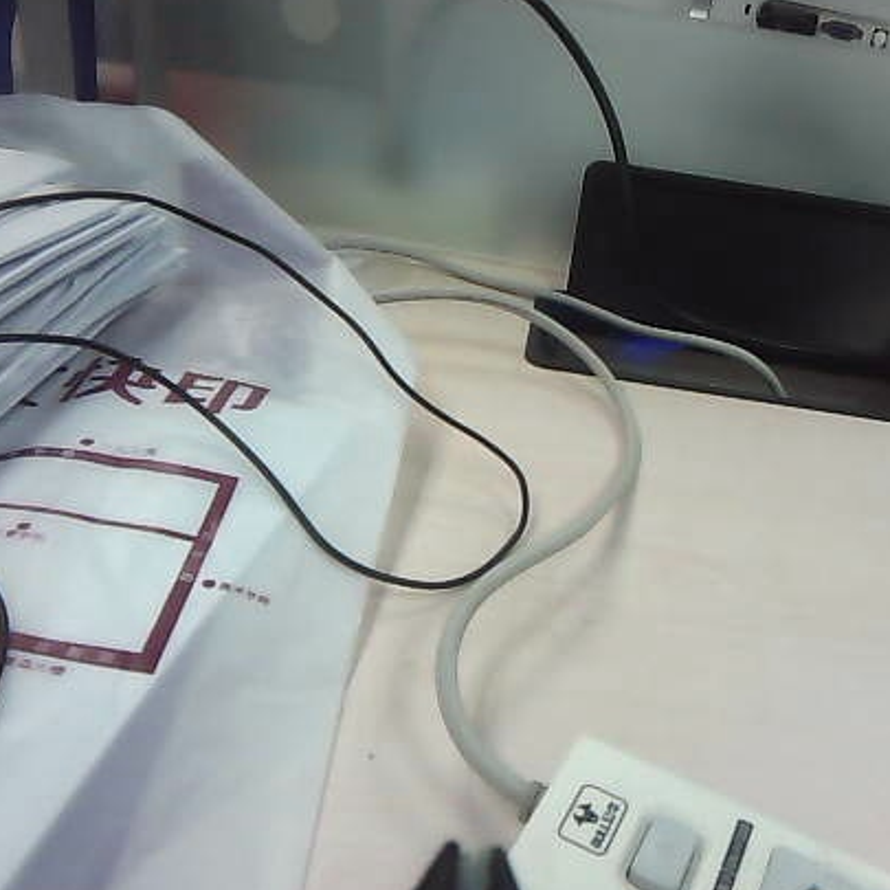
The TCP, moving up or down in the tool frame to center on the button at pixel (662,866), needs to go 0.115 m down.
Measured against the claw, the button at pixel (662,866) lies right.
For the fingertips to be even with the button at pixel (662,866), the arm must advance 0.093 m.
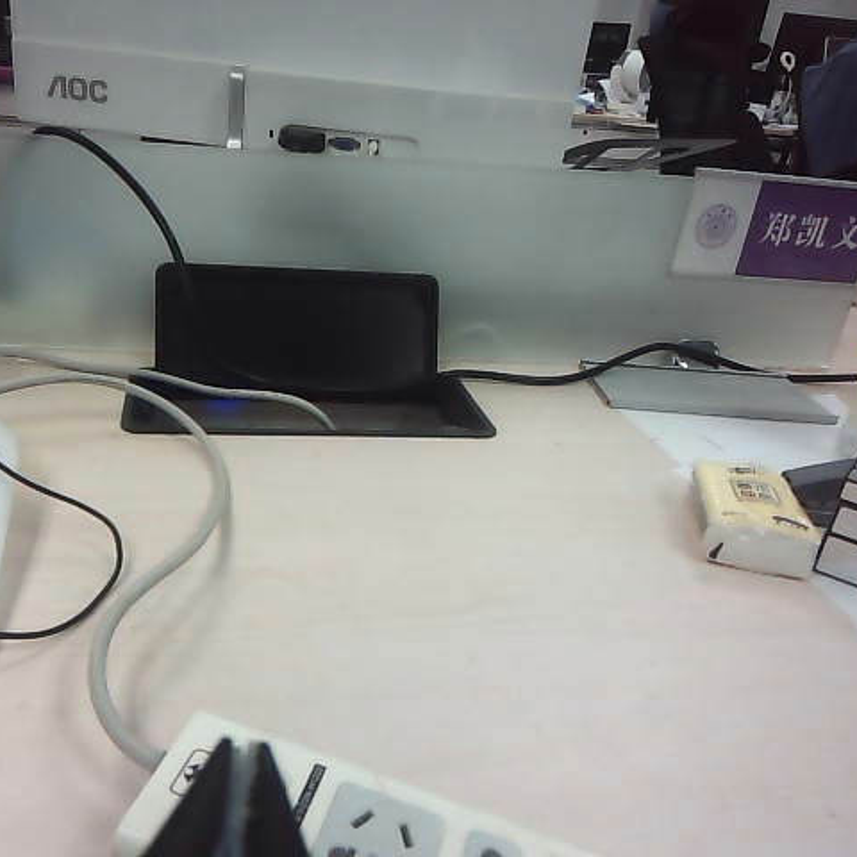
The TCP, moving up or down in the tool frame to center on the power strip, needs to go 0.142 m down.
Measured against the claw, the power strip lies right.
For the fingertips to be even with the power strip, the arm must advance 0.095 m.
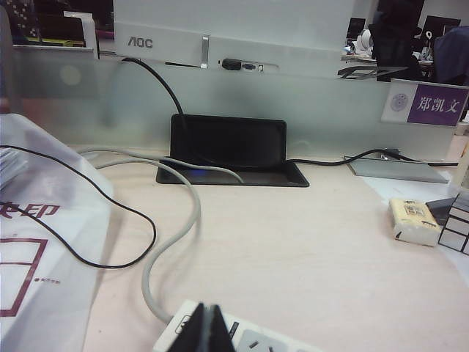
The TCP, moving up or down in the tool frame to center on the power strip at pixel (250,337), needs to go 0.147 m down.
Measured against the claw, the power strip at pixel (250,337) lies right.
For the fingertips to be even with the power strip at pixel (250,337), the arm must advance 0.096 m.
